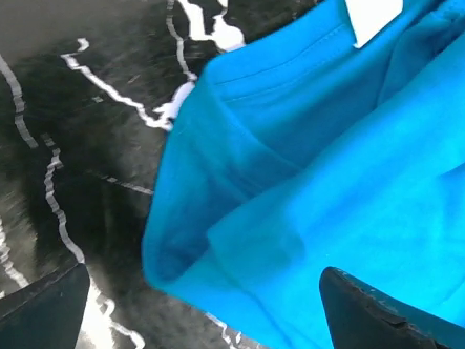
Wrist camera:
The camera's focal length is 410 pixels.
Euclidean distance to the teal-blue t-shirt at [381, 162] from fingertips: 81 millimeters
fingertips to the white neck tag: 134 millimeters
